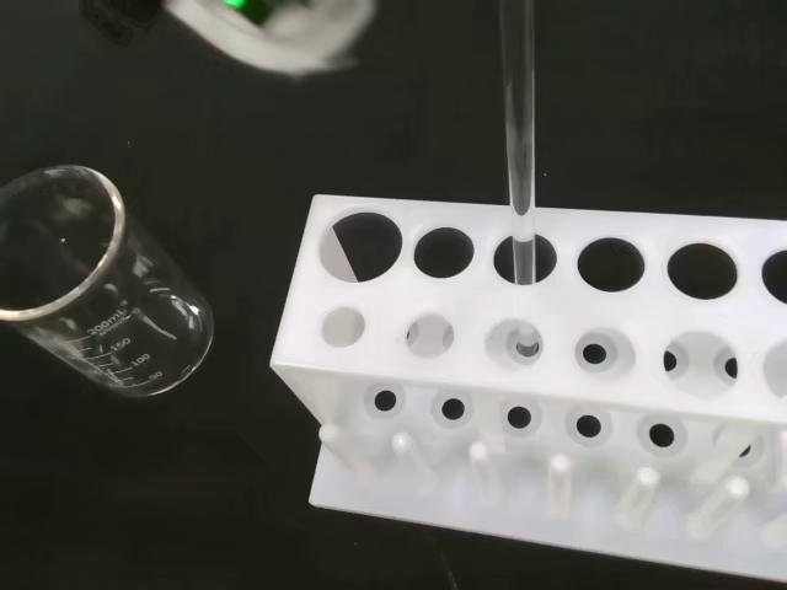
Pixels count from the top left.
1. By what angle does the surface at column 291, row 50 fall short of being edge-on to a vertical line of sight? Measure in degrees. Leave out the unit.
90
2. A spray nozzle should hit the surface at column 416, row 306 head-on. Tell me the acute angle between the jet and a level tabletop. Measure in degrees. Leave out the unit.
89
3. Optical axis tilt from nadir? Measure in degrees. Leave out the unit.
28
